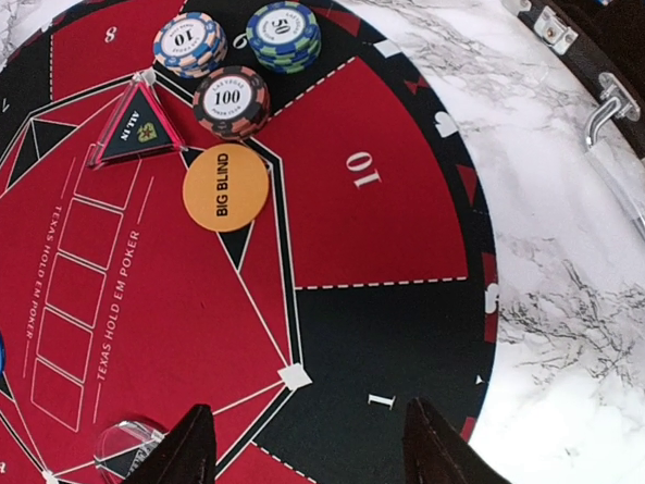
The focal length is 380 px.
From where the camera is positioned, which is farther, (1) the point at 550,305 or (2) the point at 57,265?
(2) the point at 57,265

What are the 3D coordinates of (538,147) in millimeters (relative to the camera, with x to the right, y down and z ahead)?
(127, -54, 190)

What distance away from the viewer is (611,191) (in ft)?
0.60

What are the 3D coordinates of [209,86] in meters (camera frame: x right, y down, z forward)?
(-0.060, -0.083, 0.183)

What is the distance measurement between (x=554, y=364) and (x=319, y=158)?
174 mm

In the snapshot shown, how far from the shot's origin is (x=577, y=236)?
182 mm

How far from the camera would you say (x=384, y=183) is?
19.1 centimetres

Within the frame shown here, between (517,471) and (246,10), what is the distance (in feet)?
1.08

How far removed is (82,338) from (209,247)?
103mm

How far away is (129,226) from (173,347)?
0.242 feet

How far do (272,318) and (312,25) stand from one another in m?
0.16

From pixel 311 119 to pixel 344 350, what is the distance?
0.12 m

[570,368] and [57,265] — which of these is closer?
[570,368]

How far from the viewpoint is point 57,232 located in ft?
0.66

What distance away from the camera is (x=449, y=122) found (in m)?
0.19

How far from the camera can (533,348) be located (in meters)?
0.18

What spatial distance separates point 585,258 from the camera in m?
0.18

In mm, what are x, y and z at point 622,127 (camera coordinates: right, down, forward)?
(196, -72, 183)

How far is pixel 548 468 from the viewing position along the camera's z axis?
0.17 meters

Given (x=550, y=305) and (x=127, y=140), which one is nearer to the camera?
(x=550, y=305)

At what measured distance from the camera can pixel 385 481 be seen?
17.1 centimetres
